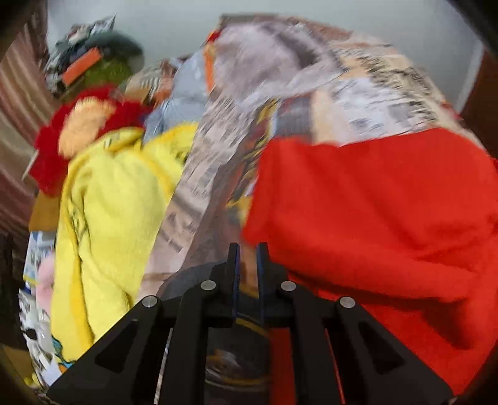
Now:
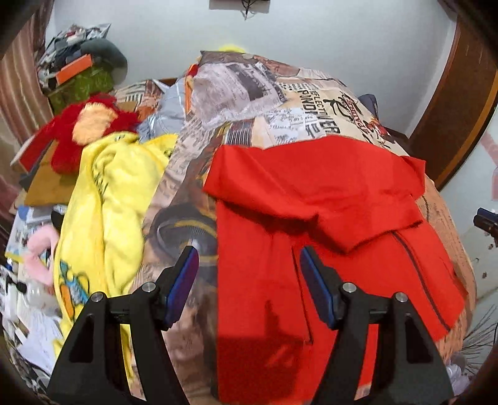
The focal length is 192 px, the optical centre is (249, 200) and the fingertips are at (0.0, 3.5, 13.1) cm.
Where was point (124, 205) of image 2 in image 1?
[104, 276]
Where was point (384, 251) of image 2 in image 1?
out of view
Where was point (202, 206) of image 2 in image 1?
[244, 276]
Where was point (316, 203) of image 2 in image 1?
[439, 258]
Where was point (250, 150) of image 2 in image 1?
[320, 151]
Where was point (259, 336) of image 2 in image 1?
out of view
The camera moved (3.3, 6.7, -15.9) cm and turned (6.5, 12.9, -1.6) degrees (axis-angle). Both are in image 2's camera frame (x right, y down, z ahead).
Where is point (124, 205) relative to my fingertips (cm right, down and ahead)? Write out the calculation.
Same point in image 1: (104, 276)
Lens distortion: too large to triangulate
Depth by eye ~ 24.2 cm
Right of the camera ~ -18.6 cm
Down from the camera ~ 0.7 cm
From the fingertips = (right, down, depth) - fingertips = (-18.6, 0.7, 24.2) - (0.0, 3.5, 13.1) = (-18.6, -2.8, 11.1) cm
Would the fingertips close on that exact spot? no
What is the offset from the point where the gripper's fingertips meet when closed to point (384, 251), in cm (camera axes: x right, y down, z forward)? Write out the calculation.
Same point in image 1: out of view, so can't triangulate
Depth by eye ~ 21.2 cm
Right of the camera ~ 18.8 cm
Down from the camera ~ 7.0 cm
From the fingertips = (right, down, depth) - fingertips = (18.8, 7.0, 21.2) - (0.0, 3.5, 13.1) = (18.8, 3.5, 8.1) cm
Would the fingertips close on that exact spot? no
